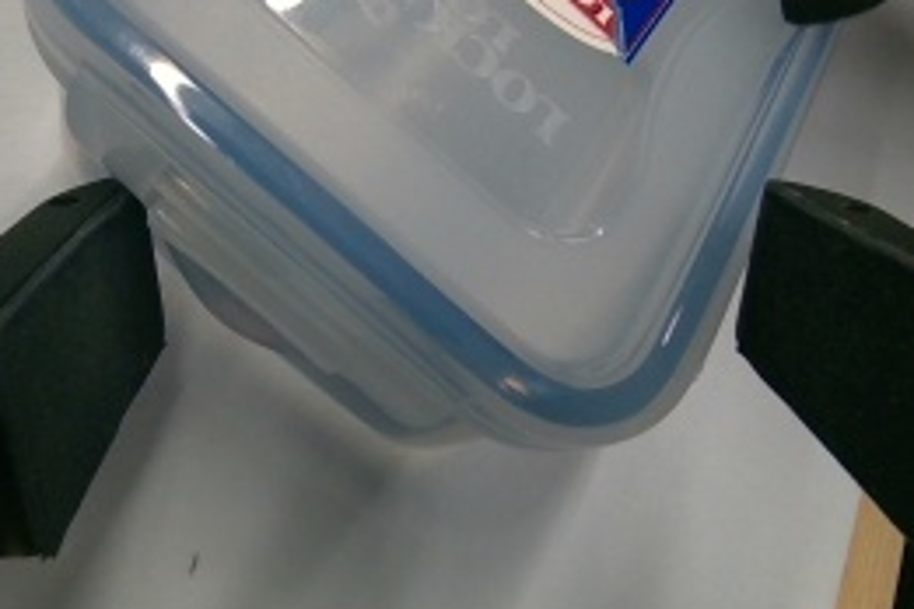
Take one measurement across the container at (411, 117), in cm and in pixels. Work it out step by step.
Physical size ≈ 9.0 cm
Opposite edges: (78, 133), (793, 133)
Size in pixels = 793 - 78 = 715 px
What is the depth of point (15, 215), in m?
0.12
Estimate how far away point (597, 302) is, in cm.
8.0
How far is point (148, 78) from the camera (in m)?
0.07
